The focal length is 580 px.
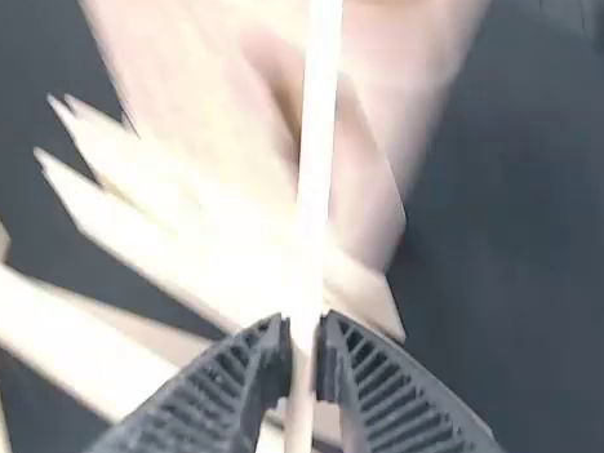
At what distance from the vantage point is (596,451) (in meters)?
0.283

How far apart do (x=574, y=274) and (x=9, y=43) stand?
1.221 feet

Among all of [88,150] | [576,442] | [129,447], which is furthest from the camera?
[88,150]

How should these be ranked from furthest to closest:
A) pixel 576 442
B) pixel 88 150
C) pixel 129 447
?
pixel 88 150 → pixel 576 442 → pixel 129 447

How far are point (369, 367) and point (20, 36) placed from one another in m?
0.368

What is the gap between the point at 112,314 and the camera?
0.306 m

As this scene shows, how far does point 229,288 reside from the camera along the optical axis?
0.313 metres

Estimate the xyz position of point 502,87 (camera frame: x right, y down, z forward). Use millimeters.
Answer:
(133, -92, 382)

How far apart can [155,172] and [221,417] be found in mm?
265

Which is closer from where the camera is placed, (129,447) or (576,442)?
(129,447)

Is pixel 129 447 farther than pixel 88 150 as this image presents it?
No

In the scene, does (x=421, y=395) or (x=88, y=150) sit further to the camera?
(x=88, y=150)

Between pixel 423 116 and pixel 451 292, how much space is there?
0.387 feet

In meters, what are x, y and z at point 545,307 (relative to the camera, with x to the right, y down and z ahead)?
(0.134, 0.045, 0.314)

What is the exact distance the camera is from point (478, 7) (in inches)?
16.27

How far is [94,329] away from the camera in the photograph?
0.991ft

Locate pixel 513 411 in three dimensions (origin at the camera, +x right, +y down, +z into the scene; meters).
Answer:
(0.107, 0.093, 0.290)

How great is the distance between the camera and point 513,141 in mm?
363

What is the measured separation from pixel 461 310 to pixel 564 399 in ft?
0.222

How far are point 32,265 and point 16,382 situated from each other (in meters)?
0.060

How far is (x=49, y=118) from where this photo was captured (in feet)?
1.169

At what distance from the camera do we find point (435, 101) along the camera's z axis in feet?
1.229

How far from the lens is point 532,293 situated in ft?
1.042
